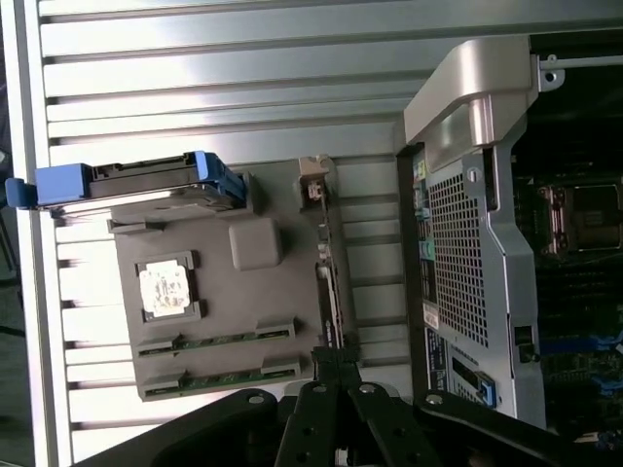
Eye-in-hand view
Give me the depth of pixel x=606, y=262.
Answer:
around 35.5 centimetres
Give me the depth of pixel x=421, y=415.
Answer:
around 9.6 centimetres
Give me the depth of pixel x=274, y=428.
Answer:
around 9.8 centimetres
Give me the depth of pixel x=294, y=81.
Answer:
around 37.1 centimetres
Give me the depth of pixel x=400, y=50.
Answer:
around 37.0 centimetres
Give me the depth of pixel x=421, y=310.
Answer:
around 35.5 centimetres
